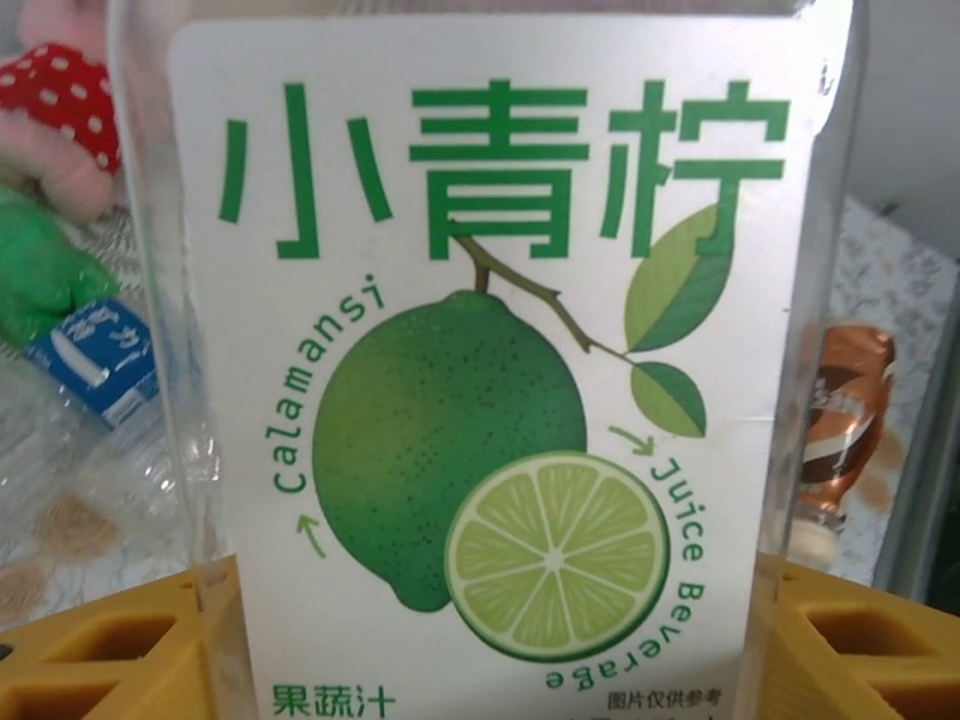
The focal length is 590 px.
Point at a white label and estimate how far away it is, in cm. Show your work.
Location: (495, 323)
Edges: (206, 367), (779, 367)
Size in the image = 779 − 206 = 573 px
Physical size ≈ 5.0 cm
Depth = focal length × physical size ÷ size in the image = 590 × 5.0 ÷ 573 = 5.1 cm
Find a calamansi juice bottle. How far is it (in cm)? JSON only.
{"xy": [495, 390], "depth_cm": 5.1}
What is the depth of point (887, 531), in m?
0.390
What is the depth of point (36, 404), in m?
0.320
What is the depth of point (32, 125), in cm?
33.4
